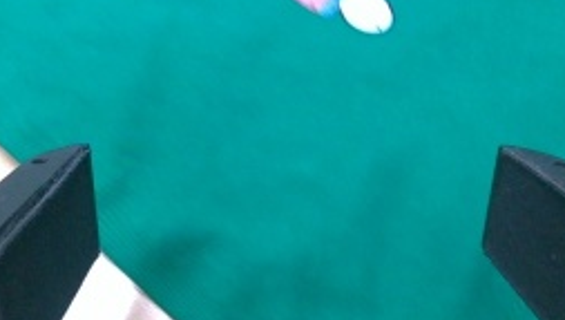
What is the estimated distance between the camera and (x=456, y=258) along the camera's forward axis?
129 millimetres

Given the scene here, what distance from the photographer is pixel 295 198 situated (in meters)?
0.137

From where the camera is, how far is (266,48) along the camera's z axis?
16.7 centimetres

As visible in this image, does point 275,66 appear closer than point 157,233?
No

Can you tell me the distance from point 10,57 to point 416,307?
150mm

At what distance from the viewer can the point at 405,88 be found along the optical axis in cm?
16.4

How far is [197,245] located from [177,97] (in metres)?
0.053

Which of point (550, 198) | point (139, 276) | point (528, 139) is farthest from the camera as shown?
point (528, 139)

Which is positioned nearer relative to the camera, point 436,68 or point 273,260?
point 273,260

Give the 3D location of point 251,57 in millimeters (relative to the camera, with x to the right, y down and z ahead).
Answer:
(-11, -35, 164)

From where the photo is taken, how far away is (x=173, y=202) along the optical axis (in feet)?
0.436

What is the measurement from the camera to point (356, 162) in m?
0.145

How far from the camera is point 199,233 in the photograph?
0.127m

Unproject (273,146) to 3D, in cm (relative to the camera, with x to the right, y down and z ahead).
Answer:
(-0.3, -0.4, 14.8)

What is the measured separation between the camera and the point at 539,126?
0.513 ft

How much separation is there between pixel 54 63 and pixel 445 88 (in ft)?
0.434

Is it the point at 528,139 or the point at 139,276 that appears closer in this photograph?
the point at 139,276

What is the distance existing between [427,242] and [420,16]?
0.088 m

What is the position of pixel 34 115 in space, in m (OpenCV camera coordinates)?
(-0.079, -0.014, 0.148)

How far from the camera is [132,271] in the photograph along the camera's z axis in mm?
119

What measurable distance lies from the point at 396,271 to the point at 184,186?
0.201 ft

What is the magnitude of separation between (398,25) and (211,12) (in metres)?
0.068

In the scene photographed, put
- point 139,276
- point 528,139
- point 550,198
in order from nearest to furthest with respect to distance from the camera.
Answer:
point 550,198 → point 139,276 → point 528,139
